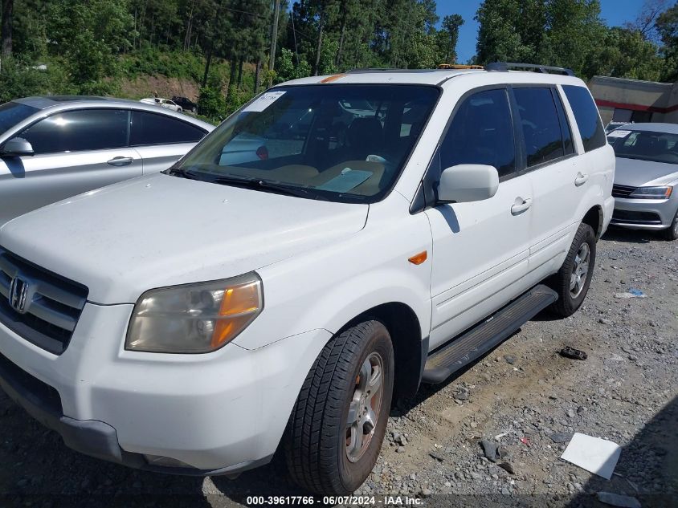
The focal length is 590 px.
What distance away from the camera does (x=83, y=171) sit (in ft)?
17.8

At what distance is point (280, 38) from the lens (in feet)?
220

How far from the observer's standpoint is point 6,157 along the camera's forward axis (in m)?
5.02

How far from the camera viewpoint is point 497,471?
3.01m

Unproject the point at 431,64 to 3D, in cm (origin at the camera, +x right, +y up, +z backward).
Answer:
(1141, 2331, -7238)

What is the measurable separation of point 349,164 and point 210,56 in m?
70.2

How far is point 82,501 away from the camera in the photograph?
2.65 metres

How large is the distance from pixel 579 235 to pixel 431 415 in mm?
2192

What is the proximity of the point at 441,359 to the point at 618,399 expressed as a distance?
1.39 meters

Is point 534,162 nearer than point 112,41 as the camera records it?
Yes

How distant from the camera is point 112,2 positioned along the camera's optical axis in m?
27.0

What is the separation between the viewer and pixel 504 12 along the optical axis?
55.9 m

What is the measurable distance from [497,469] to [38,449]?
2346 millimetres

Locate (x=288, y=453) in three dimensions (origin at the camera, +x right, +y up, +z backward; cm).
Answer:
(-20, -80, -237)

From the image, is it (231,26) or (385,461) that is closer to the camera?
(385,461)

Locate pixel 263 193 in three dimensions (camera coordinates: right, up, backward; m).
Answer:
(-0.37, 0.30, -2.91)

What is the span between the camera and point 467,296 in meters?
3.29

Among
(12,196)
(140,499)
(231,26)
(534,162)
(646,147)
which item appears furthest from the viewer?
(231,26)

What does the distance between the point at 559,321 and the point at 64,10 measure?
82.7 feet

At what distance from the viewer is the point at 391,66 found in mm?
68630

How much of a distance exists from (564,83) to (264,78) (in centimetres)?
3073

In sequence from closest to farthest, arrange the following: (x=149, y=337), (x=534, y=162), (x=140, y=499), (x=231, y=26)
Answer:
1. (x=149, y=337)
2. (x=140, y=499)
3. (x=534, y=162)
4. (x=231, y=26)

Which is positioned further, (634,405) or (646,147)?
(646,147)
